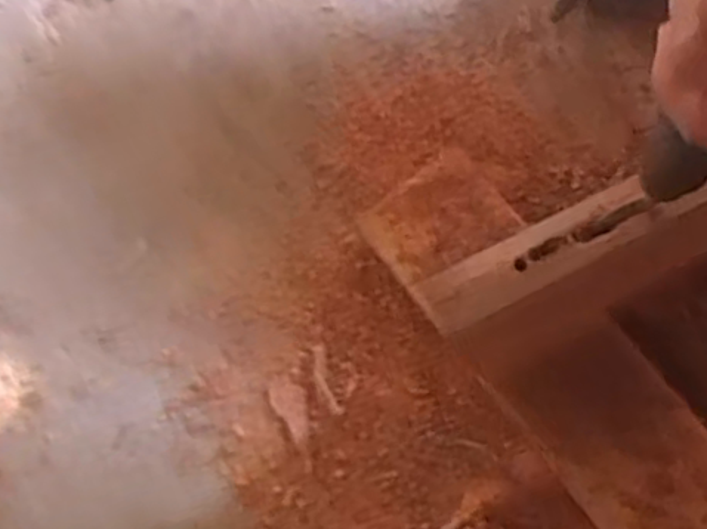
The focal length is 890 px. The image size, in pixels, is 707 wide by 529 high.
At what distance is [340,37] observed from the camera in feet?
2.108

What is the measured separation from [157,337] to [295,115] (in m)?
0.172

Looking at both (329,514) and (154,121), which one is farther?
(154,121)

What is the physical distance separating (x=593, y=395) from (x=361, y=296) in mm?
160

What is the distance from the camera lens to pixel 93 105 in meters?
0.658

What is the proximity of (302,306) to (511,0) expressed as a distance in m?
0.259

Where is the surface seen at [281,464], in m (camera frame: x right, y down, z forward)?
(-0.040, 0.120, 0.549)

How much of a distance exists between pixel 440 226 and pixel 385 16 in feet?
0.593

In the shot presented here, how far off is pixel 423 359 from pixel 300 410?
80 mm

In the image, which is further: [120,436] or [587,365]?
[120,436]

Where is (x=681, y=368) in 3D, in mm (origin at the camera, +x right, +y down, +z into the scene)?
(197, 63, 510)

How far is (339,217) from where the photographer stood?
0.596m

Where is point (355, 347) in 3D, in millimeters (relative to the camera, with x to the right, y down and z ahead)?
(4, 52, 563)

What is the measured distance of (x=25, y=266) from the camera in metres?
0.629

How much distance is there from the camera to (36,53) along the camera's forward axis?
68.2 cm

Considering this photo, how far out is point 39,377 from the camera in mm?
601

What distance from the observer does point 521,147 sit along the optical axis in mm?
587

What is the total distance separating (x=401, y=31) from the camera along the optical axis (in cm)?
63.7

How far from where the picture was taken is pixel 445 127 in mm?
600

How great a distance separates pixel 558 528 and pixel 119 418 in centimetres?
27.4

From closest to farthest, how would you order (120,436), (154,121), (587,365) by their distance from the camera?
(587,365) → (120,436) → (154,121)

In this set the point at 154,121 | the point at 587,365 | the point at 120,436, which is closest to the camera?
the point at 587,365

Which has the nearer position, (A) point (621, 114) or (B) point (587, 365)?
(B) point (587, 365)
